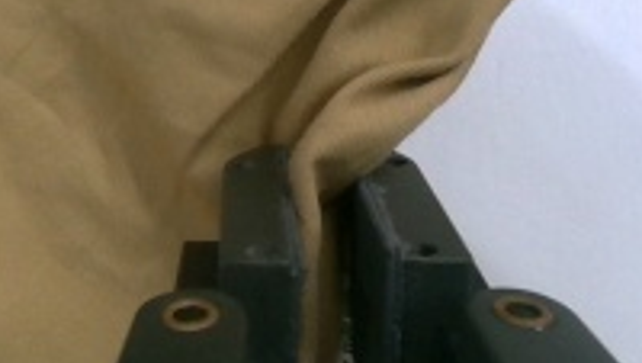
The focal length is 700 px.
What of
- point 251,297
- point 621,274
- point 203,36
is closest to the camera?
point 251,297

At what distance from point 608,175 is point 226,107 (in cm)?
16.0

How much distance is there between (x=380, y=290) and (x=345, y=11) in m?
0.04

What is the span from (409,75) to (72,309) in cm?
6.3

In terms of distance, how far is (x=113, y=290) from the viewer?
109mm

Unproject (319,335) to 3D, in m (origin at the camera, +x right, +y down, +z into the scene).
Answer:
(0.000, 0.019, 0.089)

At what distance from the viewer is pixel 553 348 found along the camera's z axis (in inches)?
2.61

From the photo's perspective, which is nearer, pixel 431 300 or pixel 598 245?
pixel 431 300

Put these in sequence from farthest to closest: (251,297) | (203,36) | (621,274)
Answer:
(621,274) → (203,36) → (251,297)

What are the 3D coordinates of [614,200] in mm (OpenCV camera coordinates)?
(86, 6, 217)

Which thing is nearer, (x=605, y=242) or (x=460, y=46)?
(x=460, y=46)

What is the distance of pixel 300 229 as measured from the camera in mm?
82

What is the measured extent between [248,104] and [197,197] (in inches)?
0.65

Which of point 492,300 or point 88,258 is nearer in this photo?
point 492,300

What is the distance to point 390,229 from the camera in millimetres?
79

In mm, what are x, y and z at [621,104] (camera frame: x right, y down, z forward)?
(98, -26, 240)

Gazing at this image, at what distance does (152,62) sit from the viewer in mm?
101

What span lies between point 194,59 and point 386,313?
4.6 centimetres

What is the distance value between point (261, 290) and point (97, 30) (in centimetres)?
5.8

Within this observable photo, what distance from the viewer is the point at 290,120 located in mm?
96

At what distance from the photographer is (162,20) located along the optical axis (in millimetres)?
98

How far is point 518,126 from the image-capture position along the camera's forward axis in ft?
0.75

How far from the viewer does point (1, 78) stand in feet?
0.39
